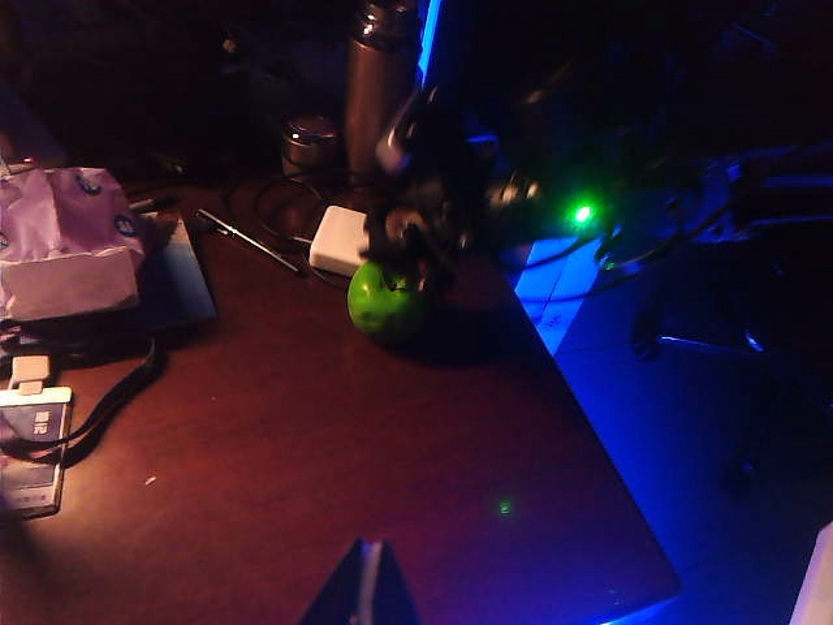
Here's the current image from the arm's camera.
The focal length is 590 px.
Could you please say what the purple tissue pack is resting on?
The table, by a dark flat item
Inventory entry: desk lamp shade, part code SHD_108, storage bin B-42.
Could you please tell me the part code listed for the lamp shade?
The part code listed for the lamp shade is SHD_108.
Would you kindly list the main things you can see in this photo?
Table, green apple, pen, tissue pack, badge with lanyard, white box-shaped object, flask, cables
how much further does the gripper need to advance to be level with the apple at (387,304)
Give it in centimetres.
about 40.4 cm
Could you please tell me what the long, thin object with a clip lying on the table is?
A pen
